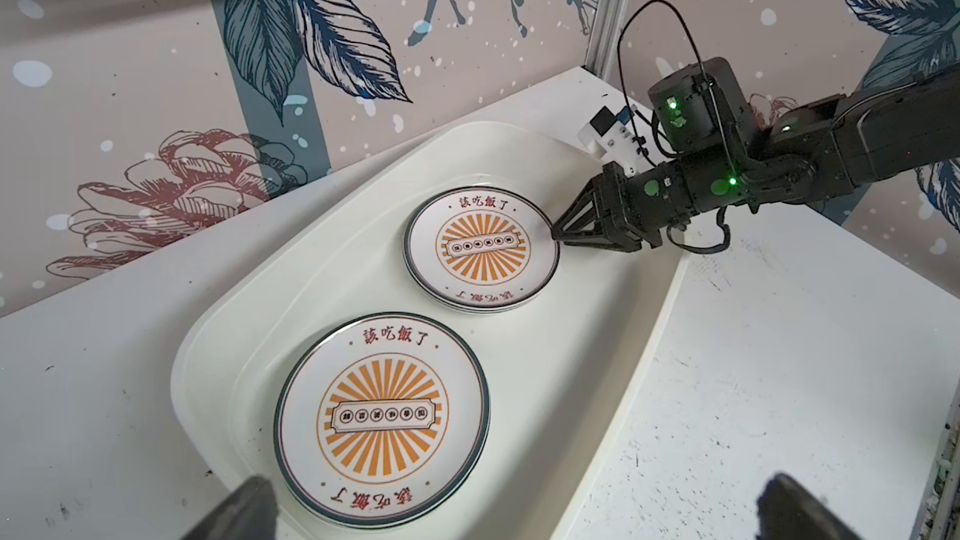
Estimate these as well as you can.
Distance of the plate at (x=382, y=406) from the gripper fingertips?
38.7 cm
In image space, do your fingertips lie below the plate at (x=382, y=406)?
yes
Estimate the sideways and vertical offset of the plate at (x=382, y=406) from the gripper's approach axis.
left: 11.4 cm / down: 25.7 cm
